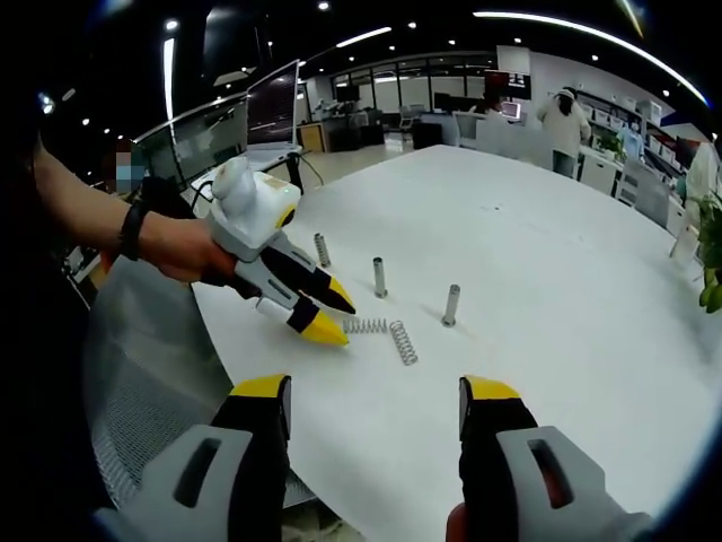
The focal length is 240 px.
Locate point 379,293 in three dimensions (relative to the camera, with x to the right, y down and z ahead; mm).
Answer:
(13, 22, 317)

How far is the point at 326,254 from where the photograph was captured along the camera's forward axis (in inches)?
14.59

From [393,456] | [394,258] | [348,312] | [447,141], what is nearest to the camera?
[393,456]

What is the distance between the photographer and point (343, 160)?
390.1cm

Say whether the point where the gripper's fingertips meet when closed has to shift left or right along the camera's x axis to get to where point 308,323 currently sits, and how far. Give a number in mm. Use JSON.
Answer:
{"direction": "left", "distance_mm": 61}

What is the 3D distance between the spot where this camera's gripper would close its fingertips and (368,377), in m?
0.118

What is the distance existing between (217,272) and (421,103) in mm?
6185

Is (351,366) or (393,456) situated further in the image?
(351,366)

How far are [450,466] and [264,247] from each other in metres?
0.278

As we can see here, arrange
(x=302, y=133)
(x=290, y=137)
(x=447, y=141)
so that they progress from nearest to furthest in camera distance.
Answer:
(x=290, y=137)
(x=447, y=141)
(x=302, y=133)

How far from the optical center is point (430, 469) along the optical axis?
0.506 feet

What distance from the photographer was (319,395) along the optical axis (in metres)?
0.223

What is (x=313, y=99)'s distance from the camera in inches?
180.26

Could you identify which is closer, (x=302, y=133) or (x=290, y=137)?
(x=290, y=137)

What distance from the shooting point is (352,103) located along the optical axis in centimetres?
437.7

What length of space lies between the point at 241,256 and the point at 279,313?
0.060 metres

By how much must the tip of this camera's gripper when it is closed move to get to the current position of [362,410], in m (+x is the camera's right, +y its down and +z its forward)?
(-0.011, 0.070, 0.082)

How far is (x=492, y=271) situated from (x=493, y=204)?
0.841 ft

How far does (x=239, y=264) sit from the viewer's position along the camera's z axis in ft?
0.621

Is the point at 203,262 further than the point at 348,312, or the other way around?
the point at 348,312

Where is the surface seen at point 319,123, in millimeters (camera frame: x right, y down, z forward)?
(-1072, -3250, 4277)

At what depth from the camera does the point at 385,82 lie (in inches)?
172.01

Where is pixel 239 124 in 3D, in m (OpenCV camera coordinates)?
(-3.249, -3.769, 4.422)

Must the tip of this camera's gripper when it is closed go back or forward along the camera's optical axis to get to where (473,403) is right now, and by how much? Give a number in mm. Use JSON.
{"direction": "back", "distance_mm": 50}

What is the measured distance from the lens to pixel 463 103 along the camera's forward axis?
3938 mm

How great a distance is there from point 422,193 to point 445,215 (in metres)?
0.126

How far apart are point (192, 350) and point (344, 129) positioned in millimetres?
5222
